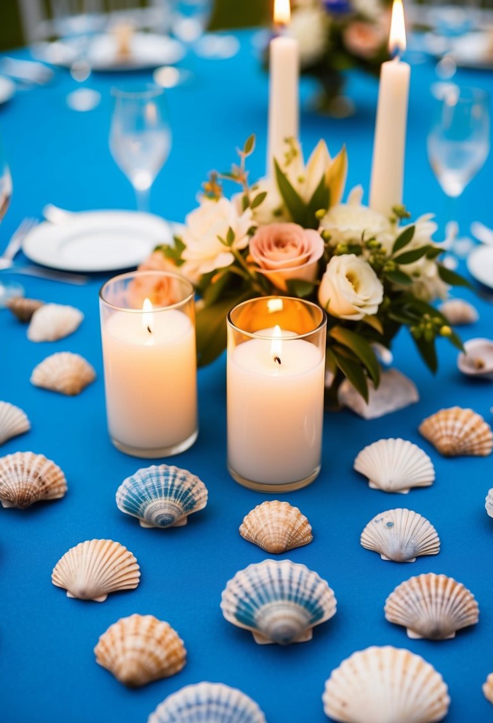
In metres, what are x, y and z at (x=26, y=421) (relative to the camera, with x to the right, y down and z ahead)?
(-0.28, 0.08, 1.06)

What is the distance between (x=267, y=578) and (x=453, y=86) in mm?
1836

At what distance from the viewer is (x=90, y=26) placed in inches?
95.8

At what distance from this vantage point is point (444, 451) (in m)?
1.02

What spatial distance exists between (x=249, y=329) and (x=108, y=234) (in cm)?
69

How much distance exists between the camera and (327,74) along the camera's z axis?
2178 millimetres

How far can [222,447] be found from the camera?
41.0 inches

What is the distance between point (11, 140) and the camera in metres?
2.06

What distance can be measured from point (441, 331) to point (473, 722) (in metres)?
0.46

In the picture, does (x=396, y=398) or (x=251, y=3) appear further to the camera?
(x=251, y=3)

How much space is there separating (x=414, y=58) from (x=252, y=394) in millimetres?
2036

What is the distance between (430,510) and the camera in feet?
3.05

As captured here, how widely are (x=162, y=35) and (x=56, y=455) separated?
2.33 meters

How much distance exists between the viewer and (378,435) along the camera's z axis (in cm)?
106

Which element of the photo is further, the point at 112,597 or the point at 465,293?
the point at 465,293

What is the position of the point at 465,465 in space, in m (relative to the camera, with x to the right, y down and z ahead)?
(0.27, 0.13, 1.01)

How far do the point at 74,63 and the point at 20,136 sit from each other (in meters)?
0.49

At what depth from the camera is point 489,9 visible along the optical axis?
14.8 feet

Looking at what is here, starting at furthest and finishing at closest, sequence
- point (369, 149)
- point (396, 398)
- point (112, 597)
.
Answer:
1. point (369, 149)
2. point (396, 398)
3. point (112, 597)

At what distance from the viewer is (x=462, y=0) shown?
9.78 feet

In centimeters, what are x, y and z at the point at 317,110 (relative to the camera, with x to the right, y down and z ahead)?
(19, -68, 225)

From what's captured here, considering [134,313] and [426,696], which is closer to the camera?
[426,696]

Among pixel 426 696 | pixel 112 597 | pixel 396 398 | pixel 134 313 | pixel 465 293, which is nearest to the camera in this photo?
pixel 426 696
